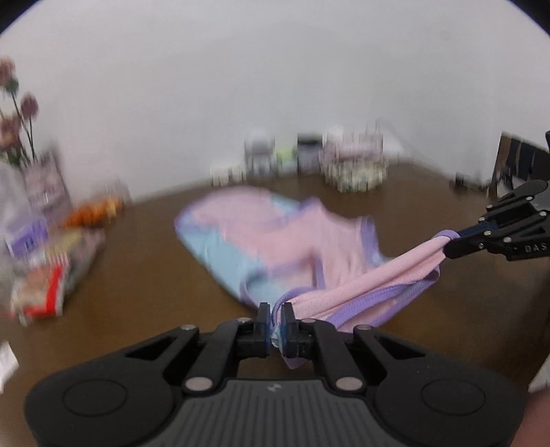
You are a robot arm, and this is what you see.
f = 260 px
[request] The brown table at [137, 275] — depth?
a. 159cm
b. 18cm
c. 38cm
d. 77cm
[reply] c. 38cm
[request] is the camera less than 2.1cm away from pixel [387, 394]
a. No
b. Yes
[reply] a. No
[request] Is pixel [289, 349] in excess of 4cm from the lens?
a. Yes
b. No
[reply] a. Yes
